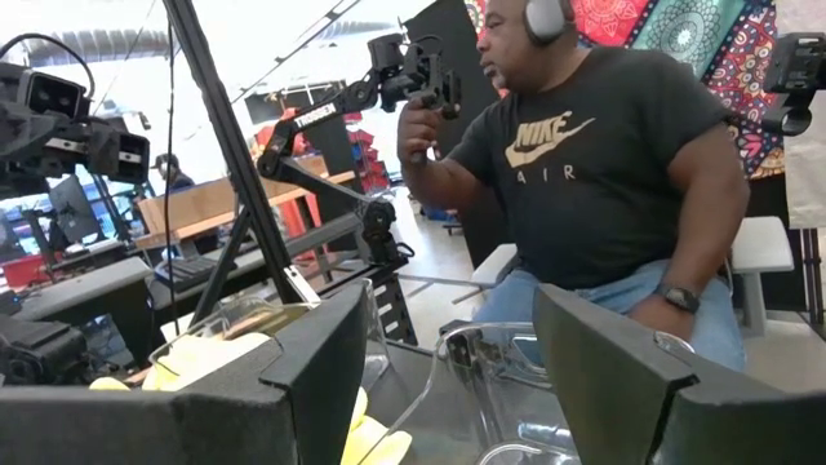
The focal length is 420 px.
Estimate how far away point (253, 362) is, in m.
0.064
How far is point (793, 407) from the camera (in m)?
0.043
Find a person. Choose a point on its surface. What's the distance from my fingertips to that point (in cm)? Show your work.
Where the fingertips would meet: at (455, 309), depth ≈ 11.0 cm
Person: at (594, 168), depth ≈ 70.3 cm
Forward = object depth - fingertip depth = 70.3 - 11.0 = 59.3 cm
Right of the fingertips ≈ 29.0 cm
Down from the fingertips ≈ -13.4 cm
Straight-line distance = √(forward² + right² + down²) = √(59.3² + 29.0² + (-13.4)²) = 67.4 cm
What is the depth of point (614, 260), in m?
0.730
